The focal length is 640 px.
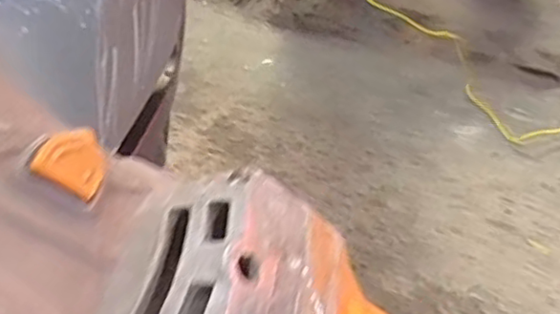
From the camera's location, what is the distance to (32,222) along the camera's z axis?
0.156 meters

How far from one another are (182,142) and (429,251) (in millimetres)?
516

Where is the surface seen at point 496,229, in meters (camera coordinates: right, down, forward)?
(0.375, 0.125, 1.136)

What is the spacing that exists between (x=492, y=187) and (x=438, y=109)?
0.229m

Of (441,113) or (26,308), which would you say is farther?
(441,113)

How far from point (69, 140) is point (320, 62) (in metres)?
1.305

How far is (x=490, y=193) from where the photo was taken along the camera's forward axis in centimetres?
120.0

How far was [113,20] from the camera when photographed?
1.201 feet

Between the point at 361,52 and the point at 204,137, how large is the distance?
45.2 centimetres

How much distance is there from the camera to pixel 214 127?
1.307 meters

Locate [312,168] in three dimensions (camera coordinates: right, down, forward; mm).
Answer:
(63, 21, 1246)

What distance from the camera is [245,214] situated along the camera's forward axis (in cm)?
16.9

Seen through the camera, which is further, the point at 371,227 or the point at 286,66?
the point at 286,66

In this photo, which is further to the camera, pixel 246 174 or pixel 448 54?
pixel 448 54

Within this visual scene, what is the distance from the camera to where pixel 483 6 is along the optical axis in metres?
1.564

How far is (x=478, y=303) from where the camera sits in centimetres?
102.8

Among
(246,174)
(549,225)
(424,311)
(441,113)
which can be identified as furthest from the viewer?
(441,113)

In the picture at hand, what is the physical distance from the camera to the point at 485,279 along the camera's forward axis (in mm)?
1057

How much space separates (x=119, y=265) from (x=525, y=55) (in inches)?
55.77

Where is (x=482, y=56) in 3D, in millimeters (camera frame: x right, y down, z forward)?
(447, -224, 1431)

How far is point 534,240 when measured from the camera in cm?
111.7

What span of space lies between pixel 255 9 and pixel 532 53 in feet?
2.156

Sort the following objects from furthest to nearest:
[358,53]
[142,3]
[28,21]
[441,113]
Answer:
[358,53], [441,113], [142,3], [28,21]
